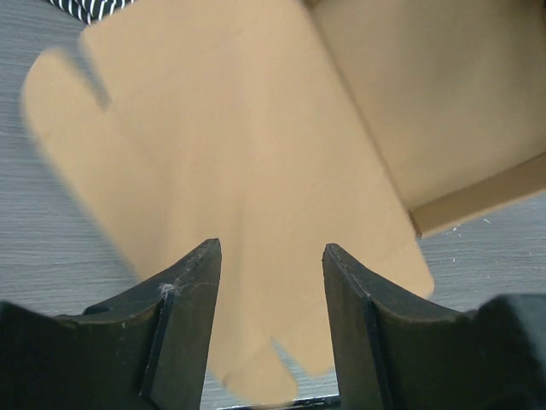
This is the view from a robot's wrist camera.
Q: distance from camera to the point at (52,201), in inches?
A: 12.3 in
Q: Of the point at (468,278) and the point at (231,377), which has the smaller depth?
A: The point at (231,377)
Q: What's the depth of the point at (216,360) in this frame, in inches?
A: 11.5 in
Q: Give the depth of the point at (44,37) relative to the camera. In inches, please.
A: 13.8 in
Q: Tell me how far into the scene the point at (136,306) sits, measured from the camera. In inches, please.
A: 3.0 in
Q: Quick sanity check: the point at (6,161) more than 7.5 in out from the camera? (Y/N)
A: Y
